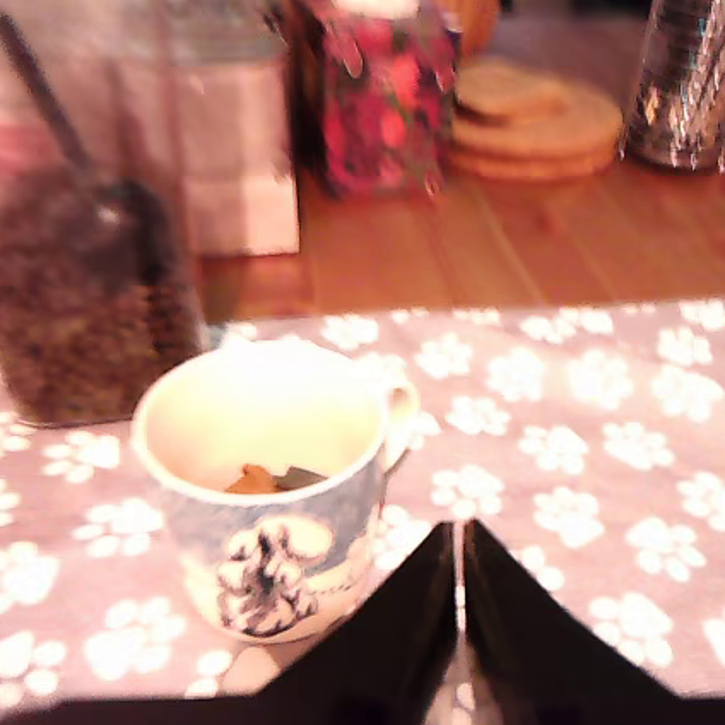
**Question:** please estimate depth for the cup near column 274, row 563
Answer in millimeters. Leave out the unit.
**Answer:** 246

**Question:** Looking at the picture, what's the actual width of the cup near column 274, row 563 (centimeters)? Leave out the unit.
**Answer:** 8

